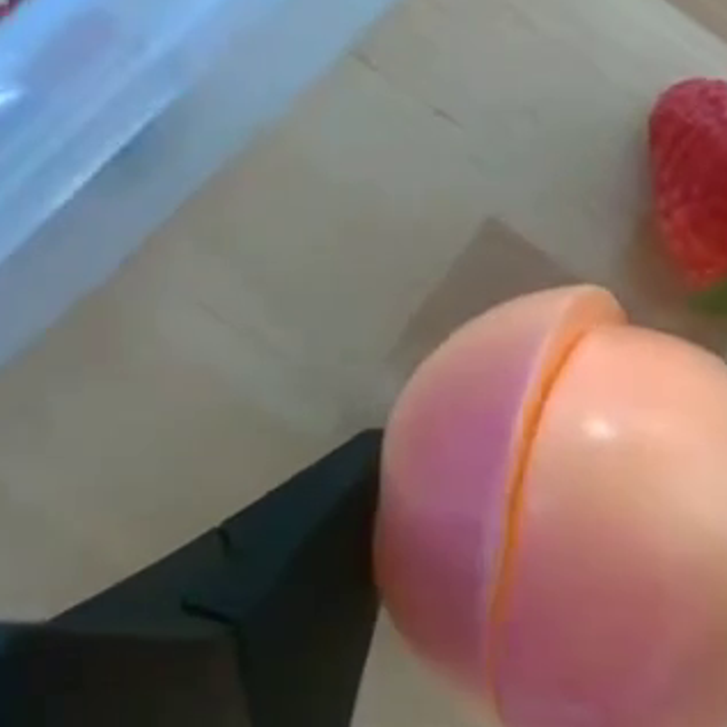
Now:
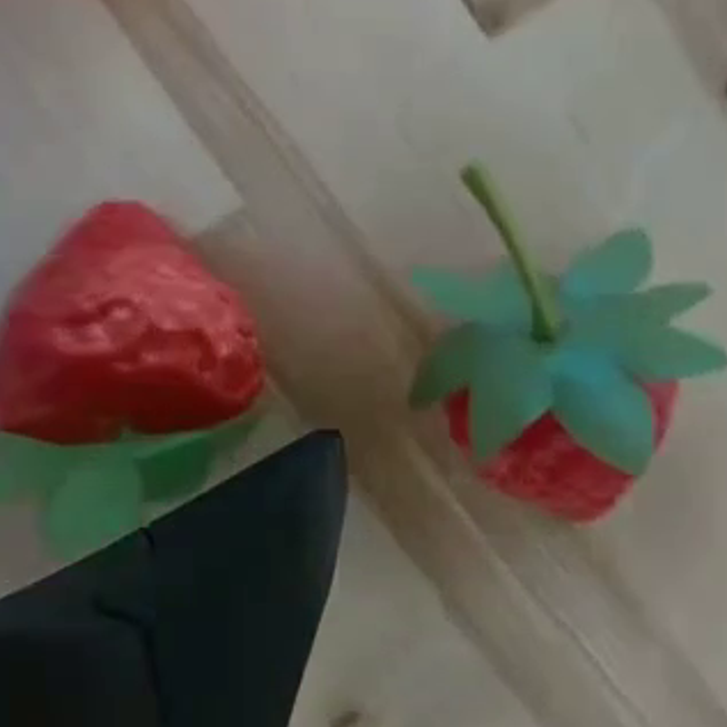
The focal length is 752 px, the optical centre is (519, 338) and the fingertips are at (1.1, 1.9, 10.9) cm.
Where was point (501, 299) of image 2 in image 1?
out of view
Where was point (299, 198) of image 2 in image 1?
out of view
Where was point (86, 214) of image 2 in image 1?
[657, 107]
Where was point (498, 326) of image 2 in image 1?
out of view
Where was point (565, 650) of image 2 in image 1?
out of view
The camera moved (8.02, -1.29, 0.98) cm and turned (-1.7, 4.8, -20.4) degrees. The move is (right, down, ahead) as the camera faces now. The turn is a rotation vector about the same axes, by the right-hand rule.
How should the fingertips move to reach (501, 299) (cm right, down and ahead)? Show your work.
In image 1: out of view, so can't triangulate
Estimated depth ≈ 9.8 cm
Right of the camera = (x - centre x) × depth / focal length = (501 - 519) × 9.8 / 752 = -0.2 cm
Down from the camera = (y - centre y) × depth / focal length = (299 - 338) × 9.8 / 752 = -0.5 cm
From the fingertips = (right, down, depth) - fingertips = (-0.2, -0.5, 9.8) - (1.1, 1.9, 10.9) = (-1.3, -2.4, -1.1) cm
Is that point where the fingertips would close? no
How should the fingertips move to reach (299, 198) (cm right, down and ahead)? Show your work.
In image 1: out of view, so can't triangulate
Estimated depth ≈ 11.0 cm
Right of the camera = (x - centre x) × depth / focal length = (299 - 519) × 11.0 / 752 = -3.2 cm
Down from the camera = (y - centre y) × depth / focal length = (198 - 338) × 11.0 / 752 = -2.0 cm
From the fingertips = (right, down, depth) - fingertips = (-3.2, -2.0, 11.0) - (1.1, 1.9, 10.9) = (-4.3, -3.9, 0.1) cm
Is that point where the fingertips would close? no
